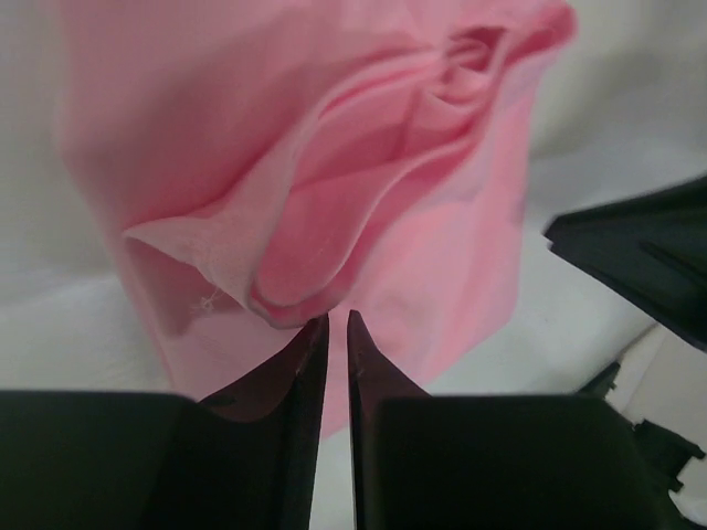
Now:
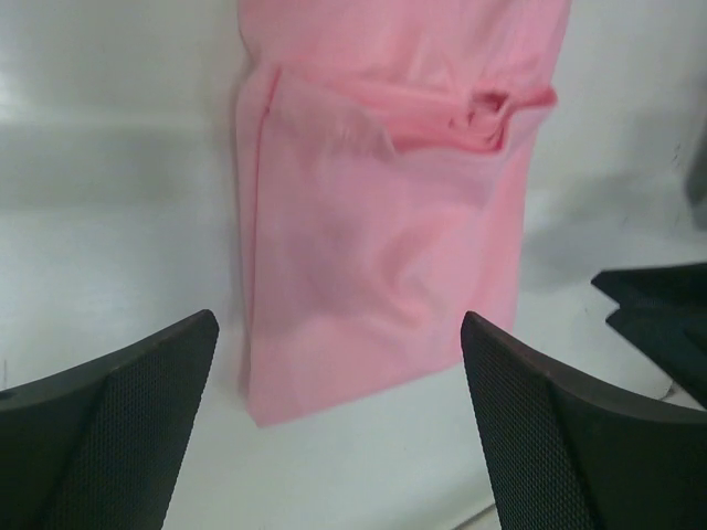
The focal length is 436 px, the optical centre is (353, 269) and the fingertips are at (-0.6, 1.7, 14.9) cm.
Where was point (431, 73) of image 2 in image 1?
[381, 15]
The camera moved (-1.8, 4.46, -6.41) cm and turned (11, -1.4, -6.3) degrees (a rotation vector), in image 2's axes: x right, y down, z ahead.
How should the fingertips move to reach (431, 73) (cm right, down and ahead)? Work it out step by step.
Match in image 1: (381, 15)
Lens distortion: small
Without the rotation = (381, 15) rotated by (-11, 1.4, 6.3) degrees = (410, 121)
Disparity in y = 121 - 73 = 48 px
Pixels from centre = 121 - 269 = -148 px
Depth = (focal length * move down - pixels from centre * move ahead) / disparity = (436 * 4.46 - (-148) * (-6.41)) / 48 = (1944.56 - 948.68) / 48 = 995.88 / 48 = 20.7 cm
Right of the camera = (x - centre x) * depth / focal length = (431 - 353) * 20.7 / 436 = 3.7 cm
Down from the camera = (y - centre y) * depth / focal length = (73 - 269) * 20.7 / 436 = -9.3 cm
From the fingertips = (right, down, depth) - fingertips = (3.7, -9.3, 20.7) - (-0.6, 1.7, 14.9) = (4.3, -11.0, 5.8) cm
Between the fingers? no
